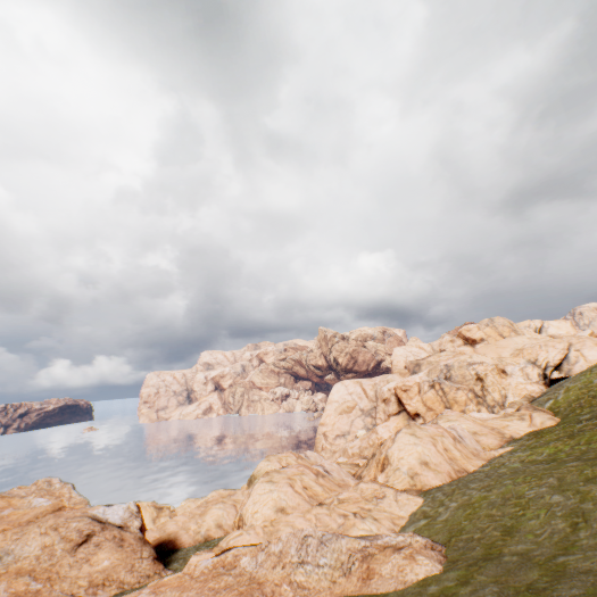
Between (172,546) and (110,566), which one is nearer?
(110,566)

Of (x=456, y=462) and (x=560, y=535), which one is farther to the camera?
(x=456, y=462)

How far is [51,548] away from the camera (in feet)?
90.6

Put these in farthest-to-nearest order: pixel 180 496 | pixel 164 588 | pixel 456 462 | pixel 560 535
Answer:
1. pixel 180 496
2. pixel 456 462
3. pixel 164 588
4. pixel 560 535

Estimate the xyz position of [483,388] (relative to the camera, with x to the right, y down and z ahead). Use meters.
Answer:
(38.06, 19.01, 73.33)

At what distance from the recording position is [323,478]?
120 feet

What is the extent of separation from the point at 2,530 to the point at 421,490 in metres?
39.2

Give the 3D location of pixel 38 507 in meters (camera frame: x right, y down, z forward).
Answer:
(-27.27, 22.23, 37.04)

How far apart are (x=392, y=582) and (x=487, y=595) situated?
4.94 meters

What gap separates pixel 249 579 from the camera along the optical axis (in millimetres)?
17187

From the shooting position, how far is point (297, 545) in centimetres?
1828

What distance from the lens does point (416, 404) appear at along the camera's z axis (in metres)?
77.4

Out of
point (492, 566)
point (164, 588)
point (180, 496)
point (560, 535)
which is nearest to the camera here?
point (492, 566)

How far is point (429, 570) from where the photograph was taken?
15568mm

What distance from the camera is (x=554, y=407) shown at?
58.0 meters

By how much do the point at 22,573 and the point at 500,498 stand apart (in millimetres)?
34260

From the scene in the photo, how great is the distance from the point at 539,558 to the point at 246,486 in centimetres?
5409

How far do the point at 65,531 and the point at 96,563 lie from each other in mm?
4150

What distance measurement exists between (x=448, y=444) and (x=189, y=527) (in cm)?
3015

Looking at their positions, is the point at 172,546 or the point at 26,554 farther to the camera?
the point at 172,546

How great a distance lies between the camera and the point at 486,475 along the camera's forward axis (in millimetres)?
30388

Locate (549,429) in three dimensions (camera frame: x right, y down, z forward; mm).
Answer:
(31426, 16686, 44335)

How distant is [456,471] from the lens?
34535 mm
